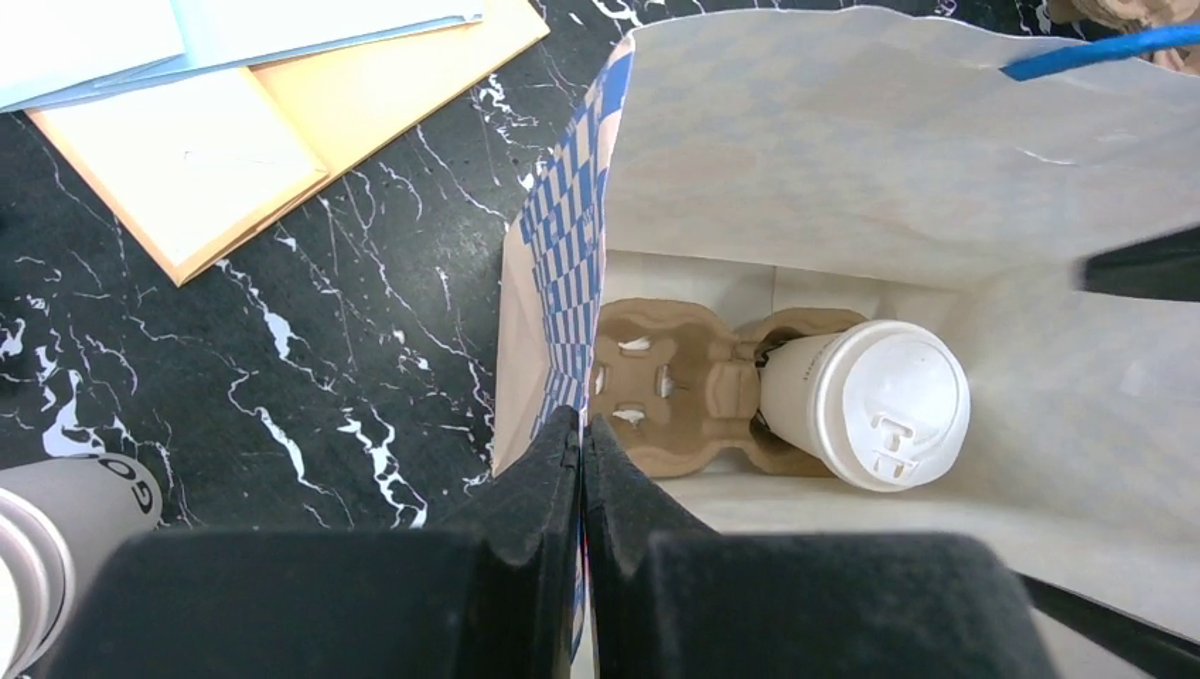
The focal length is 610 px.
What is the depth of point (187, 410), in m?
0.352
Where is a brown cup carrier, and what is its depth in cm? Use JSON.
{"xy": [677, 364], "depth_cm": 39.9}
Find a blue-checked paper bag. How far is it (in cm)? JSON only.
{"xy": [835, 166], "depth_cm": 22.0}
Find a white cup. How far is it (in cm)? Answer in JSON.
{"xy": [863, 402], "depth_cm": 30.1}
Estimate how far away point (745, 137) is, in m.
0.198
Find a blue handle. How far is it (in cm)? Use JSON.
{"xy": [1052, 67], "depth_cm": 14.6}
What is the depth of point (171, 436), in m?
0.351
